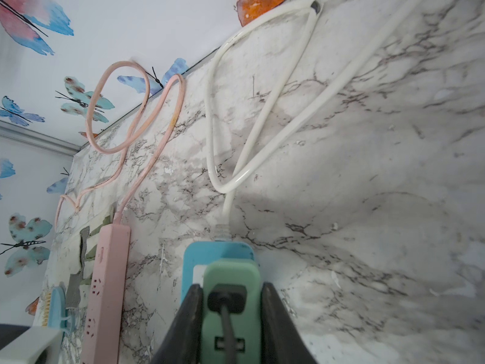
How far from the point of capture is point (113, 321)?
9.35 inches

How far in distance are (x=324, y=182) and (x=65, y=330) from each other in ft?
1.572

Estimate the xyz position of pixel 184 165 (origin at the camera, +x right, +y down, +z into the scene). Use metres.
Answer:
(-0.071, -0.019, 0.242)

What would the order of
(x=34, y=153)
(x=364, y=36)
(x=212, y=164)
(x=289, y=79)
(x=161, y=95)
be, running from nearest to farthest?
(x=364, y=36) < (x=289, y=79) < (x=212, y=164) < (x=161, y=95) < (x=34, y=153)

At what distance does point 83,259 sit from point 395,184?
451 millimetres

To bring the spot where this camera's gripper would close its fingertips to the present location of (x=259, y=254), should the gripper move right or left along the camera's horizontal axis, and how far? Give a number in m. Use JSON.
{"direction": "right", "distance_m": 0.020}

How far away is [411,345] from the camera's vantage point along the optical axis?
10.7cm

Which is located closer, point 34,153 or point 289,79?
point 289,79

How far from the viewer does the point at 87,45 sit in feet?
0.918

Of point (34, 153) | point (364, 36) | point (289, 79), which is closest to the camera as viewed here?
point (364, 36)

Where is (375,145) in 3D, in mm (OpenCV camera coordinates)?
(82, -21, 134)

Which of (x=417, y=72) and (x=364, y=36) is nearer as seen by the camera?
(x=417, y=72)

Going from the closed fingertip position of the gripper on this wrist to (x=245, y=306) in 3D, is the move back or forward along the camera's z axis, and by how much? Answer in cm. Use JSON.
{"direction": "back", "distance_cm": 1.7}

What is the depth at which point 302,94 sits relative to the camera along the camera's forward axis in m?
0.171

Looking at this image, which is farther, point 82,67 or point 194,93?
point 82,67

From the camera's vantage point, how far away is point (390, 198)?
124mm

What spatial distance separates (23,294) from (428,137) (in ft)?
2.740

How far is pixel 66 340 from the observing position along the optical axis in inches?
12.94

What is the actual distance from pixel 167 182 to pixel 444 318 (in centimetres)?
25.0

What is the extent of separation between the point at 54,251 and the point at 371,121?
2.255 ft

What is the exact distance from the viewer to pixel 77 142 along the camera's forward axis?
57.4 centimetres

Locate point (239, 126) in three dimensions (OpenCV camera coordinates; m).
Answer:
(-0.003, -0.052, 0.203)

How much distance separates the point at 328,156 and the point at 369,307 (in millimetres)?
87

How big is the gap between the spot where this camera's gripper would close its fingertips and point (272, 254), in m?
0.067

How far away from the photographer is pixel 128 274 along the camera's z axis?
0.261 meters

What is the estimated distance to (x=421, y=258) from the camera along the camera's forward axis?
112 mm

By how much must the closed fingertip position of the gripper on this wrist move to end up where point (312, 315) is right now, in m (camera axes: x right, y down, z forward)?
(0.051, 0.028, 0.037)
